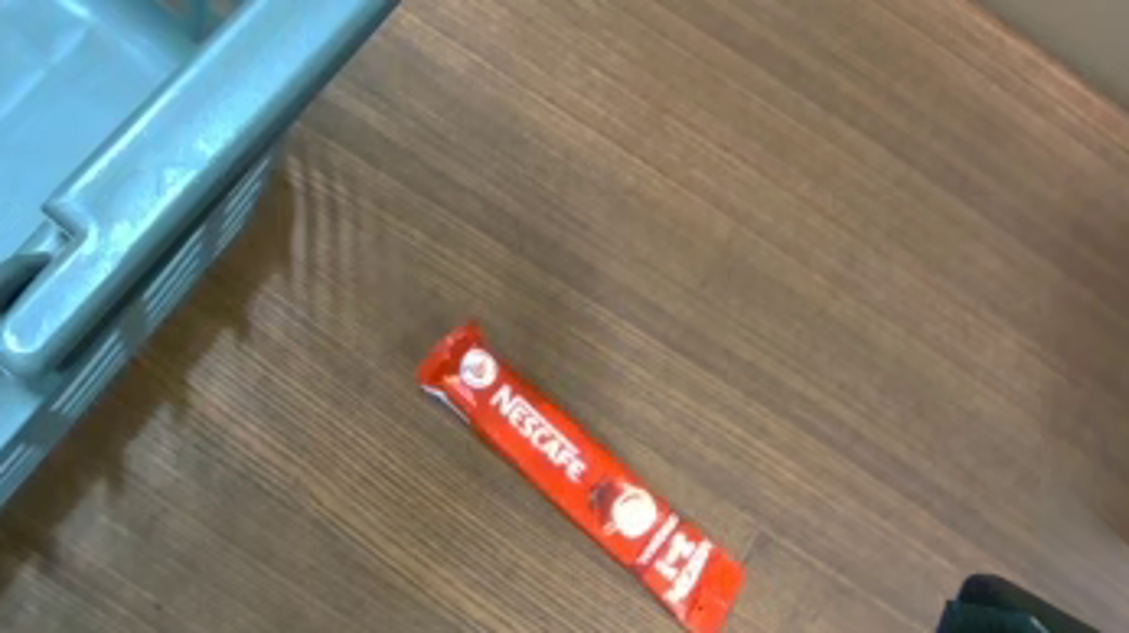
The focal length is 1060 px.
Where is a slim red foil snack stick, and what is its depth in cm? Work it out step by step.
Pixel: (686, 569)
Opposite edges: (438, 344), (730, 610)
Size in pixels = √((730 − 438)² + (610 − 344)²) = 395 px
Real size ≈ 15.7 cm
Depth = focal length × real size ÷ size in pixels = 1060 × 15.7 ÷ 395 = 42.1 cm
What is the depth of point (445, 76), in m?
0.464
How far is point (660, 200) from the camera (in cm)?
46.5
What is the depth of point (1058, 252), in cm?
49.0
